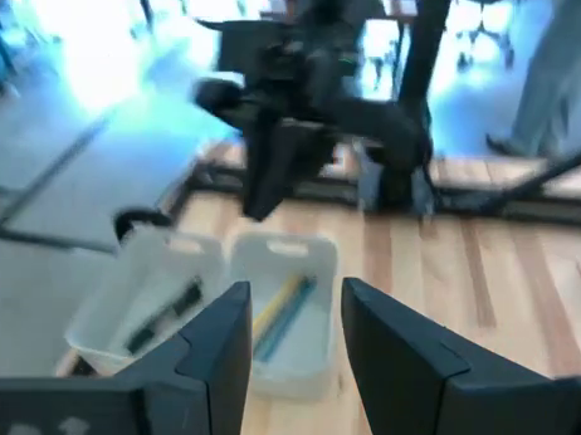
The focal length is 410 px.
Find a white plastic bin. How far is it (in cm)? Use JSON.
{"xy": [167, 258], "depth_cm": 59.7}
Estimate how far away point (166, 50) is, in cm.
383.7
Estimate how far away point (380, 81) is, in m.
2.810
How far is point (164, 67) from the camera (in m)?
3.566
